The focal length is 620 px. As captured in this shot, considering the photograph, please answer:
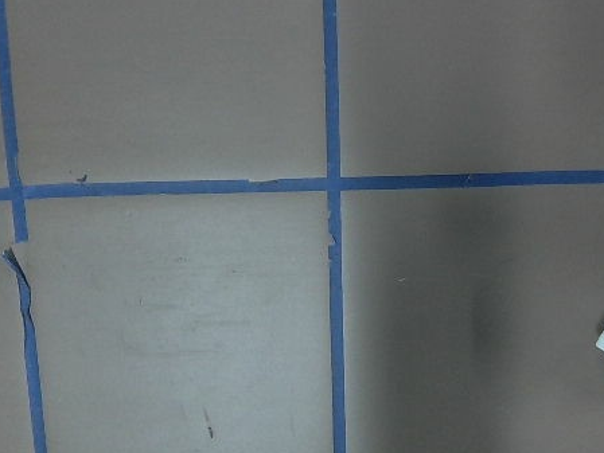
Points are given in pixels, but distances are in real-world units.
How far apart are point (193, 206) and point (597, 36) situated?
321 millimetres

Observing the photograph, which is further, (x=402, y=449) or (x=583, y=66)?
(x=402, y=449)

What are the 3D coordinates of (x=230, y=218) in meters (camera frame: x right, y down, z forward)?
(-0.053, -0.006, 0.477)

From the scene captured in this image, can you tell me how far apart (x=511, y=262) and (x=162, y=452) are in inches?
12.36

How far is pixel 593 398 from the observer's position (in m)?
0.465

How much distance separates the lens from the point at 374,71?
458mm

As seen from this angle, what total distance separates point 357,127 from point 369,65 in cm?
4.5

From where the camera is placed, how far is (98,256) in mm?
488

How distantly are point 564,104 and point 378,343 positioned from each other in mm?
225

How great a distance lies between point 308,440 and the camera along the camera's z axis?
0.487 m

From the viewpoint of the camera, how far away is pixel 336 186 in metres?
0.467

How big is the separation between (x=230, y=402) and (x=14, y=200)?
22.6 centimetres

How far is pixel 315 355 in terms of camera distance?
0.480m

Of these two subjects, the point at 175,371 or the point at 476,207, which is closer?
the point at 476,207

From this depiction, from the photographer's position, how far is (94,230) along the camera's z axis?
48.6 centimetres

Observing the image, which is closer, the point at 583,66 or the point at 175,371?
the point at 583,66

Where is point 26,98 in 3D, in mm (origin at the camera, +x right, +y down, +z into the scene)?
(-203, -94, 482)

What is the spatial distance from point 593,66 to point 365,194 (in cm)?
18.9

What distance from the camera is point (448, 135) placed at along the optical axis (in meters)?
0.457

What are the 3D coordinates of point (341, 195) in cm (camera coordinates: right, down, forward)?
(2.9, -2.3, 46.8)

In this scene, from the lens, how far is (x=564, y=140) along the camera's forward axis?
1.477 feet
